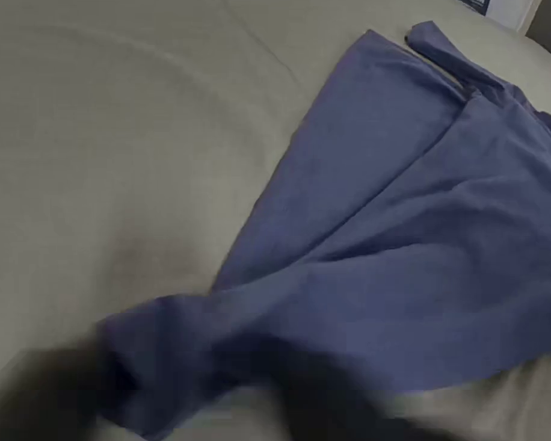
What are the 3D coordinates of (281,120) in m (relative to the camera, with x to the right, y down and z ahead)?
(0.006, -0.071, 0.240)

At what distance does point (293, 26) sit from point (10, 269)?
370 millimetres

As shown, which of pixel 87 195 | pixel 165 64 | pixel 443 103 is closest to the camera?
pixel 87 195

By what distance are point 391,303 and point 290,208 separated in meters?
0.078

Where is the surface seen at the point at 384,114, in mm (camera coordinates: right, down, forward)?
(97, -89, 281)

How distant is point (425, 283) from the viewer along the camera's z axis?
0.188 meters

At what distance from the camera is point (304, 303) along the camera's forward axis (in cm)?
15.4

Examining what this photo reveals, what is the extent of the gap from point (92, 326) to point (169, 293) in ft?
0.126

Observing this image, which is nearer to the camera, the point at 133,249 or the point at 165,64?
the point at 133,249

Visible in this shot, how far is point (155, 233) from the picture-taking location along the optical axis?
0.542 feet

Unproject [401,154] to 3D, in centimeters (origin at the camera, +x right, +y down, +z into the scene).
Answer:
(9.9, -4.8, 25.3)

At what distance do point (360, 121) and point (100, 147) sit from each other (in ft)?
0.649

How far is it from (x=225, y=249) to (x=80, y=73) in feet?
0.629

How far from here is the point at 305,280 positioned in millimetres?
159

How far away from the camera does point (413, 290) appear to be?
0.184m

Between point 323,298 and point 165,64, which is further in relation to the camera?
point 165,64

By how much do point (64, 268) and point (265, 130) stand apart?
0.509 feet

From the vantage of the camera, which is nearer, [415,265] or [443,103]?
[415,265]

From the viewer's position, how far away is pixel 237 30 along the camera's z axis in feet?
1.049

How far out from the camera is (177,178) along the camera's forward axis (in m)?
0.188

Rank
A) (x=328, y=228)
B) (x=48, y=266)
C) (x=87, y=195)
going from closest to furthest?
(x=48, y=266), (x=87, y=195), (x=328, y=228)

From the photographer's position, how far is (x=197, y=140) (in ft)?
0.684

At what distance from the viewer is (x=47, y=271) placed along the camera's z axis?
5.41 inches
